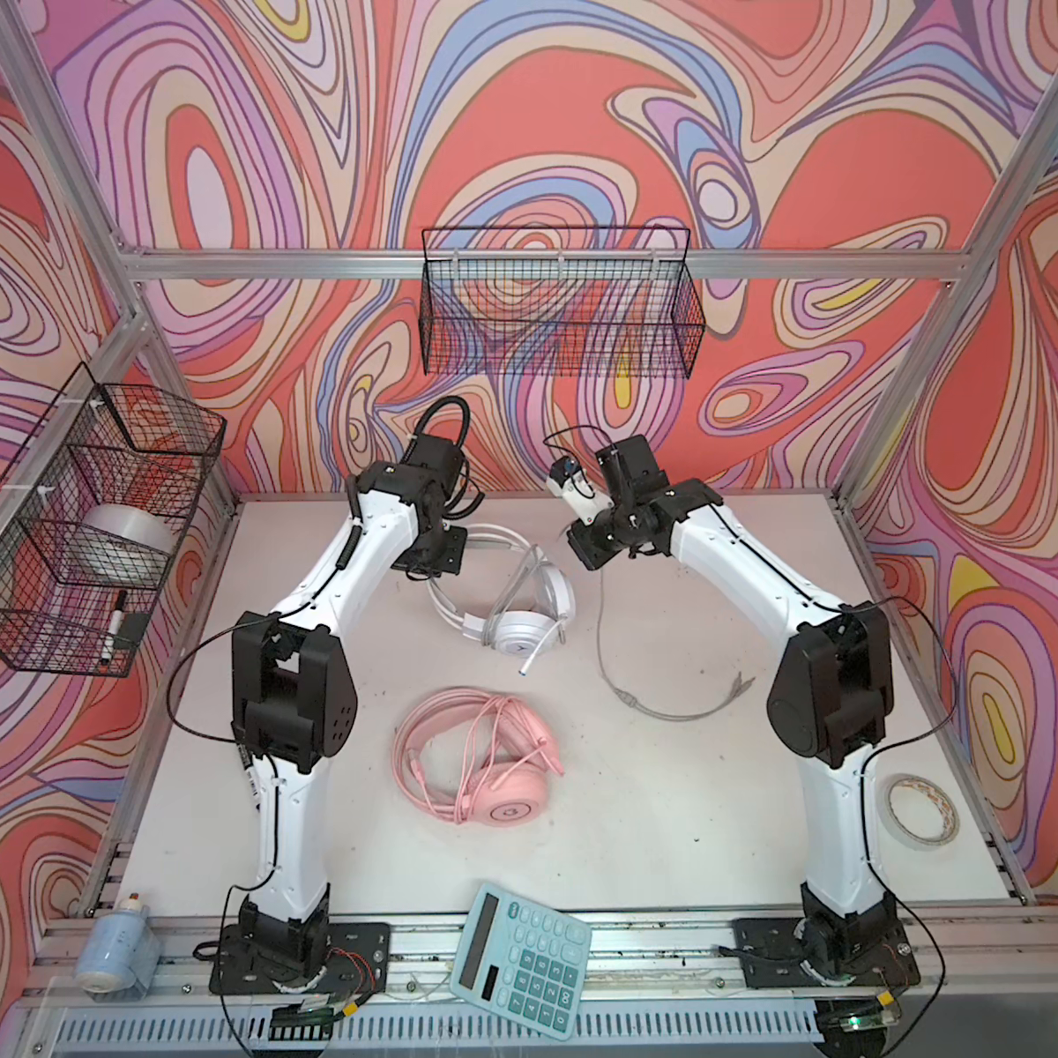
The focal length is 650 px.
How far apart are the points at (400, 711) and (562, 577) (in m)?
0.309
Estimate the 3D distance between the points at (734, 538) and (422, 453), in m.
0.365
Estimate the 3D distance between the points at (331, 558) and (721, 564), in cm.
37.7
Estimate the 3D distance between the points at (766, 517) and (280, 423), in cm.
91.3
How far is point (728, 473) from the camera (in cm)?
127.4
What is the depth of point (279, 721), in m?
0.554
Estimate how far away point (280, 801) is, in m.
0.586
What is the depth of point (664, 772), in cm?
90.0
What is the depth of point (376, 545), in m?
0.618
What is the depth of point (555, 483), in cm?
87.9
